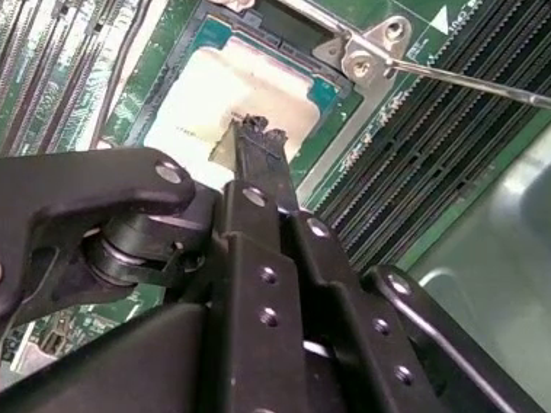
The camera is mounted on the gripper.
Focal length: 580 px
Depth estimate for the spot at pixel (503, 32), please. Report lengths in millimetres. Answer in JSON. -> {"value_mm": 172}
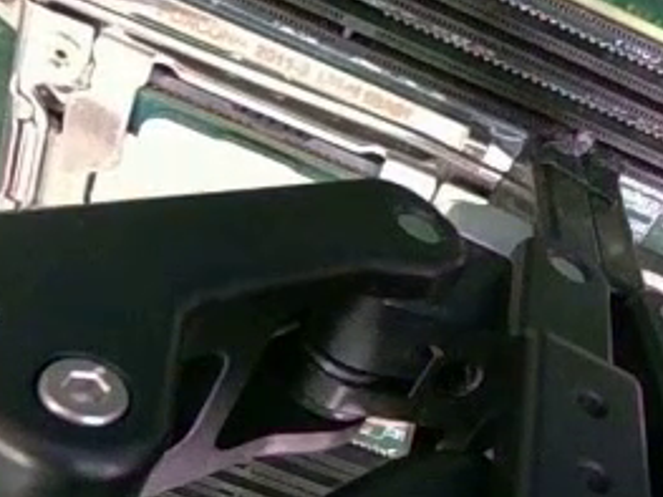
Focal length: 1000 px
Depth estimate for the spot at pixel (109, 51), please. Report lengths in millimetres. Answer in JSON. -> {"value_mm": 164}
